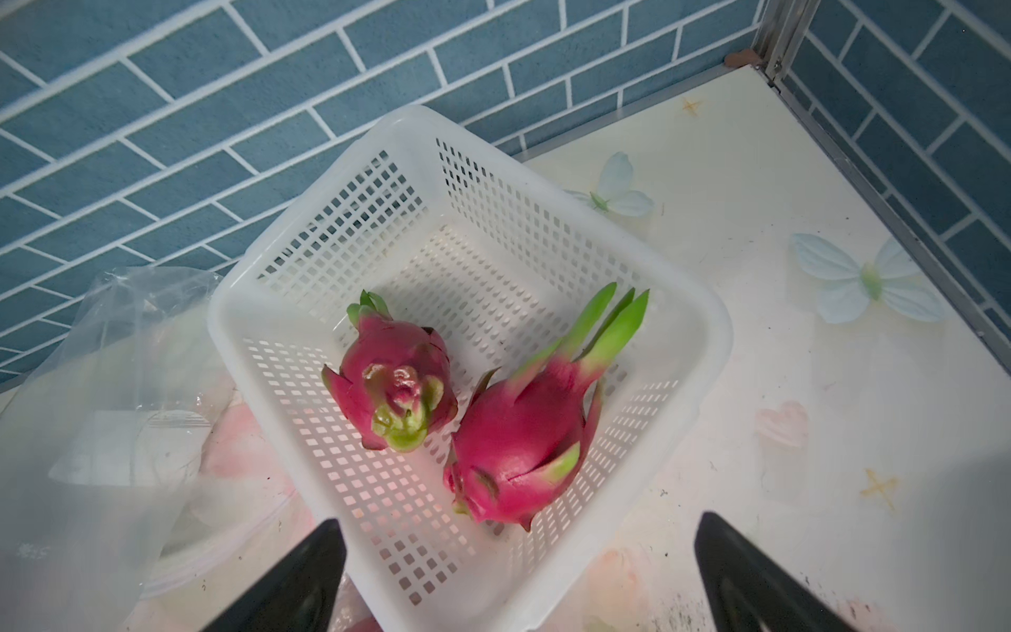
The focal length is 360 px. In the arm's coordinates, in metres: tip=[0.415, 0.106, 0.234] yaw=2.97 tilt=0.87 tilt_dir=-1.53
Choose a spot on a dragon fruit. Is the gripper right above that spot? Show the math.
Dragon fruit: at (391, 389)
Where the gripper would land: (569, 501)
Gap right in the image ≈ -0.119 m
Gap up in the image ≈ 0.068 m
Image right, in the arm's axes = (cos(yaw), sin(yaw)) = (cos(2.97), sin(2.97)) = (-0.985, 0.171)
Image up, in the arm's axes = (-sin(yaw), cos(yaw)) = (-0.171, -0.985)
Move = gap right * image right + gap up * image up = -0.119 * (-0.985, 0.171) + 0.068 * (-0.171, -0.985) = (0.106, -0.087) m
New position = tip + move = (0.415, 0.106) + (0.106, -0.087) = (0.521, 0.019) m
Length of the move = sqrt(0.106^2 + (-0.087)^2) = 0.137 m
Lined up (within 0.02 m)? 0.137 >= 0.02, so no
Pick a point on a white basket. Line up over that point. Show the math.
White basket: at (426, 220)
Where the gripper would land: (569, 501)
Gap right in the image ≈ -0.148 m
Gap up in the image ≈ 0.265 m
Image right, in the arm's axes = (cos(yaw), sin(yaw)) = (cos(2.97), sin(2.97)) = (-0.985, 0.171)
Image up, in the arm's axes = (-sin(yaw), cos(yaw)) = (-0.171, -0.985)
Move = gap right * image right + gap up * image up = -0.148 * (-0.985, 0.171) + 0.265 * (-0.171, -0.985) = (0.100, -0.286) m
New position = tip + move = (0.415, 0.106) + (0.100, -0.286) = (0.515, -0.180) m
Length of the move = sqrt(0.100^2 + (-0.286)^2) = 0.303 m
Already lined up (within 0.02 m)? 0.303 >= 0.02, so no
